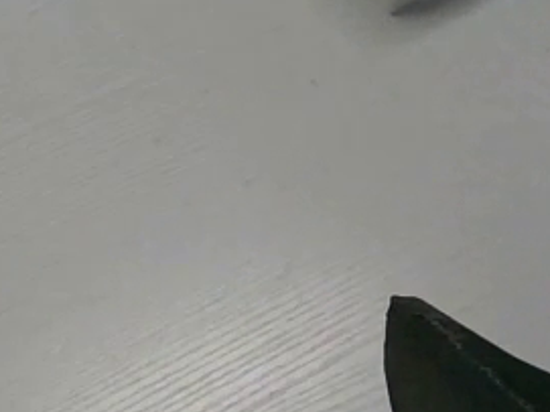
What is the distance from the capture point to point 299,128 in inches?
16.79

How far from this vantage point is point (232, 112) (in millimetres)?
430

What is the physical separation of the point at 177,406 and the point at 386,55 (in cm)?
22.1

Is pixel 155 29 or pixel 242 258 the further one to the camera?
pixel 155 29

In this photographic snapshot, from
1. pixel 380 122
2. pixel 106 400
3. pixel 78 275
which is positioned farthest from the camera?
pixel 380 122

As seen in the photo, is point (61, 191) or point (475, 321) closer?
point (475, 321)

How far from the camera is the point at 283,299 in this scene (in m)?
0.385

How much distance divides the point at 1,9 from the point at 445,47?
257mm

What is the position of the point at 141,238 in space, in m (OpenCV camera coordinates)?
(-0.068, 0.016, 0.397)

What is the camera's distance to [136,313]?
379 millimetres

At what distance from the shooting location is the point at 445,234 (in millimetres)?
401

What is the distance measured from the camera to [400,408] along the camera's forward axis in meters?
0.139

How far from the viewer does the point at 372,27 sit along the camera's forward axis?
1.496ft

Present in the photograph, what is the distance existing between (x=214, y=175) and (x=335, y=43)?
0.106 m

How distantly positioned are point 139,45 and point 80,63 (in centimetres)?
3.5

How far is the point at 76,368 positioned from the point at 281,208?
0.128m

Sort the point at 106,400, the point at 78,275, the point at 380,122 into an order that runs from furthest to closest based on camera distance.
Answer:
the point at 380,122, the point at 78,275, the point at 106,400

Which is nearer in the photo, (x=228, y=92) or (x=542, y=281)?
(x=542, y=281)

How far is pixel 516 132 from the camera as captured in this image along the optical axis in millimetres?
427

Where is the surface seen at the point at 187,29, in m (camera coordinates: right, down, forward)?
(-0.050, -0.101, 0.454)

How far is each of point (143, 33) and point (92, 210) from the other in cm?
11.4

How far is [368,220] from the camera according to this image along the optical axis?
0.404m

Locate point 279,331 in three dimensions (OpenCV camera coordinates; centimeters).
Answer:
(0.1, 5.9, 37.7)
